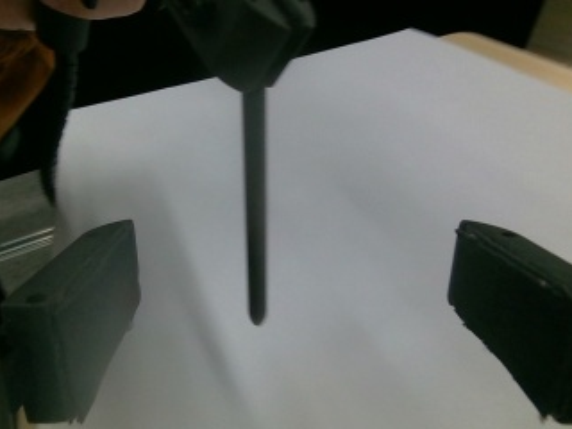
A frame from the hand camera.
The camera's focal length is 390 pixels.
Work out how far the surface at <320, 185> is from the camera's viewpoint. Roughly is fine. 32 centimetres.
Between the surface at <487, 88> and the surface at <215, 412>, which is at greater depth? The surface at <487, 88>.
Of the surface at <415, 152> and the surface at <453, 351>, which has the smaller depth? The surface at <453, 351>.
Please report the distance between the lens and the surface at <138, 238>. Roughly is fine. 29 centimetres.
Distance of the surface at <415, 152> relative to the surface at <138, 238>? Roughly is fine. 24 centimetres.
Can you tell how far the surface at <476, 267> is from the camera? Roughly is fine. 9 centimetres.
